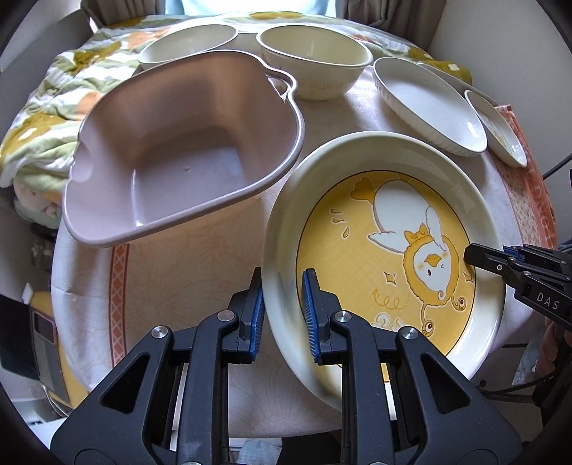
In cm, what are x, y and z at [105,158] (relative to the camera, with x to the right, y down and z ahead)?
(-13.7, -4.8, 12.0)

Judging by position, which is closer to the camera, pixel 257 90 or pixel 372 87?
pixel 257 90

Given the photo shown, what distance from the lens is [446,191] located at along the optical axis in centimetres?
15.2

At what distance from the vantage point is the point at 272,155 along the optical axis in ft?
0.45

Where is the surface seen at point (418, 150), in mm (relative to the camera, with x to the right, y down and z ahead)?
(105, -56, 145)

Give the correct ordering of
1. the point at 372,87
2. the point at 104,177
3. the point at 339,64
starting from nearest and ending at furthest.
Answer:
the point at 104,177 → the point at 339,64 → the point at 372,87

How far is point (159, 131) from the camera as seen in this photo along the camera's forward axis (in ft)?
0.53

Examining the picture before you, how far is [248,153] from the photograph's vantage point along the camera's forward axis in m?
0.17

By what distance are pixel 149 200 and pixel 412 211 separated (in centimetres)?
20.3

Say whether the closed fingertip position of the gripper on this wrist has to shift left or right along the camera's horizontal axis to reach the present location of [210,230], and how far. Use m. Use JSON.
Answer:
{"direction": "left", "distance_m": 0.051}

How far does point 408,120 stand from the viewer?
186 millimetres

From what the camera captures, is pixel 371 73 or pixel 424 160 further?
pixel 371 73

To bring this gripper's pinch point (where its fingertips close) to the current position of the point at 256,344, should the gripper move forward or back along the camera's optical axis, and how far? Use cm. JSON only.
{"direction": "back", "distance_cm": 5.7}

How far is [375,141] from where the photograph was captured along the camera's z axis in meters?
0.14

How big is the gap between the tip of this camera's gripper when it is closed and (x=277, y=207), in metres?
0.04

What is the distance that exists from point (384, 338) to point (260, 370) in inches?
3.23

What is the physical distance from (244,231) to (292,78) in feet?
0.35

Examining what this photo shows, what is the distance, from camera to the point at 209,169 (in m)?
0.16

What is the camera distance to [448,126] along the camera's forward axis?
9.15 inches

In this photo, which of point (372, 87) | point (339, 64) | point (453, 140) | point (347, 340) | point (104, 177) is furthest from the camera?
point (372, 87)

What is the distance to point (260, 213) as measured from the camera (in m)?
0.15

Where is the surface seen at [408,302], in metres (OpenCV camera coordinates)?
(0.084, 0.055, 0.126)

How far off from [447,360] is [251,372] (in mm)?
108

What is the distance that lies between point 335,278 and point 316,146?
0.365 ft

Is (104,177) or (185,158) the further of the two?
(185,158)

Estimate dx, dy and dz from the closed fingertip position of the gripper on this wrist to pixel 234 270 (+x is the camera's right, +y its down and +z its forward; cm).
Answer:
(-3.2, -0.4, 0.4)

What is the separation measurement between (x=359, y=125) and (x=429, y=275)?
0.505 feet
